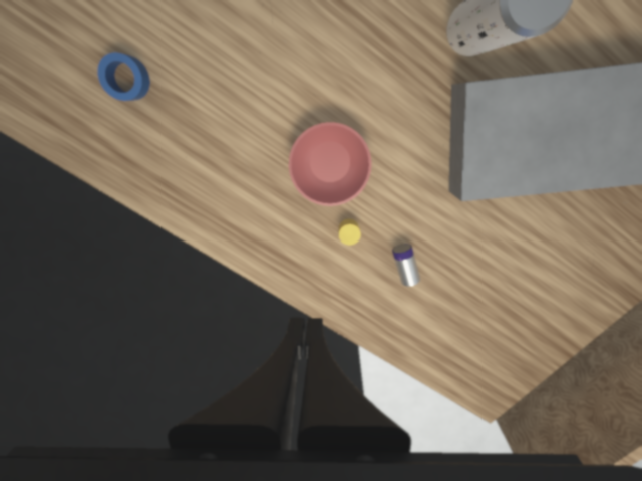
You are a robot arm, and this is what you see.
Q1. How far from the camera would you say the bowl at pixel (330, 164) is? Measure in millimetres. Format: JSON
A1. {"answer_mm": 428}

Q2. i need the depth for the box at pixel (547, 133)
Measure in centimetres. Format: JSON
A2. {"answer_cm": 36.7}

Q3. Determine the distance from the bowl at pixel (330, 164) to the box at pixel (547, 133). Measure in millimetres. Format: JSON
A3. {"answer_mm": 233}

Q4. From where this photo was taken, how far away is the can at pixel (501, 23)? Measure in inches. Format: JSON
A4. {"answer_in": 10.5}

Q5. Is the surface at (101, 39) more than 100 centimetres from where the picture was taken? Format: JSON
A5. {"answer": false}

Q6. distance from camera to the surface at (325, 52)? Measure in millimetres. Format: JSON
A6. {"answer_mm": 387}

